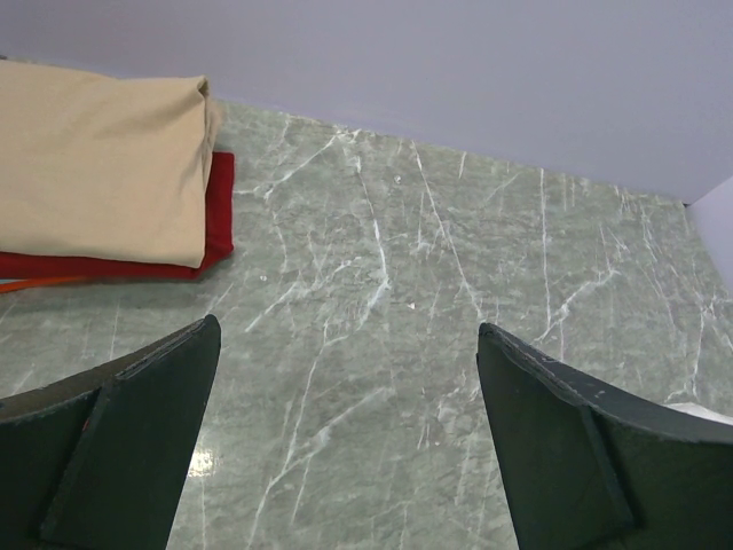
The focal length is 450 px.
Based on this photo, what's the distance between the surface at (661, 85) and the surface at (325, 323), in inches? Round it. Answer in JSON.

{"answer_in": 23}

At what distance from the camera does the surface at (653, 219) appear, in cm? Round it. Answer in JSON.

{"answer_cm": 79}

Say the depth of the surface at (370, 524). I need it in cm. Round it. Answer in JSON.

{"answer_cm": 41}

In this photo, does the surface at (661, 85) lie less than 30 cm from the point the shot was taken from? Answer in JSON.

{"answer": false}

